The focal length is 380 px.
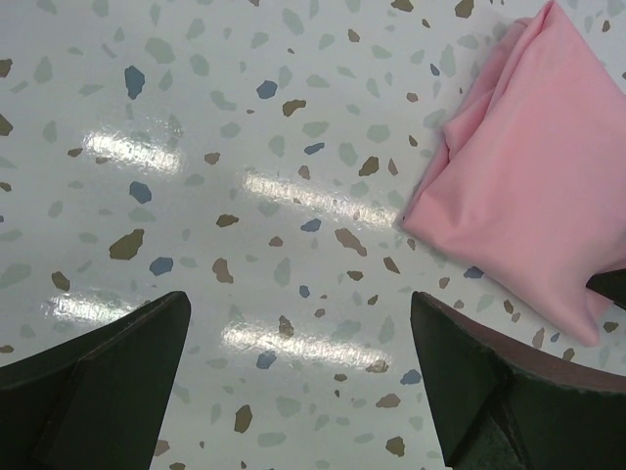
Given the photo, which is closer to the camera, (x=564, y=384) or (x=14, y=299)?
(x=564, y=384)

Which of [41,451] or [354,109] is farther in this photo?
[354,109]

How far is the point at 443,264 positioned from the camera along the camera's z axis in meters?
0.316

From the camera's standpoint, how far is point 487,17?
0.323 metres

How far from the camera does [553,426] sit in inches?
2.41

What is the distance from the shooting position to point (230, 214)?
0.270m

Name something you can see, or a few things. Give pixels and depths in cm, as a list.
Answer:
- pink shirt [528, 176]: 30.3 cm

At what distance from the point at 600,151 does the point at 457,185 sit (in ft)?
0.463

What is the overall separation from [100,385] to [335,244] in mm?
215

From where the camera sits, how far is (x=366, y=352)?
29.9 centimetres

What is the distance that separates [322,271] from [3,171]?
0.707 feet

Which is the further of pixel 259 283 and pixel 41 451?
pixel 259 283

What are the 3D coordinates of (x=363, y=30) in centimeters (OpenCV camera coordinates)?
(3.4, -16.1, 29.4)

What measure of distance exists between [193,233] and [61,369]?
0.192 metres

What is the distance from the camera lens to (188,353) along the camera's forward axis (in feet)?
0.865

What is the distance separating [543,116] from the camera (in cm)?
30.0

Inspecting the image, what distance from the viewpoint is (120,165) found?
0.250 m

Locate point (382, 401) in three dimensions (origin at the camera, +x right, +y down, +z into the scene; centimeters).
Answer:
(5.1, 13.1, 30.3)
